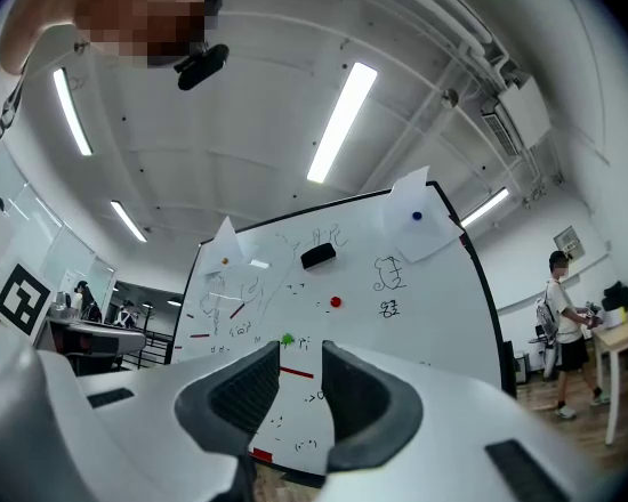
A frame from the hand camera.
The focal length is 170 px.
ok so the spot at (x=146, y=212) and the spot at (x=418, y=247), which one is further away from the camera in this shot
the spot at (x=146, y=212)
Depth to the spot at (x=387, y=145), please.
6.8 ft
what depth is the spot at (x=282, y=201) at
10.2 ft
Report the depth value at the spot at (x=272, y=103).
5.7 ft
